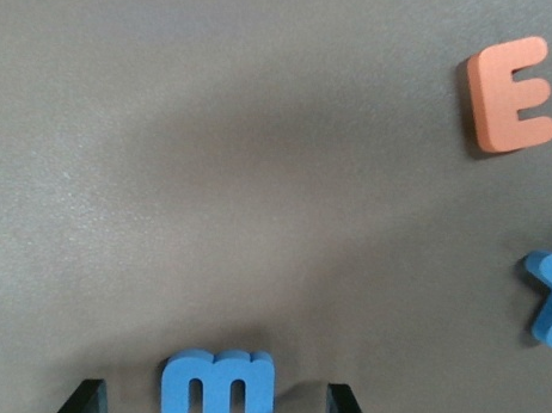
In camera coordinates, the blue m-shaped letter at pixel (218, 389) has a depth of 5.7in.
Straight-line distance, the surface at (408, 51) to the blue m-shaped letter at pixel (218, 389): 4.8in.
In camera coordinates, the surface at (20, 325) has a depth of 5.7in.
In the real scene, the surface at (474, 131) and the surface at (255, 211) are separated by 2.9in, point to point.
The camera's distance to the surface at (408, 51) comes out to 5.9in.
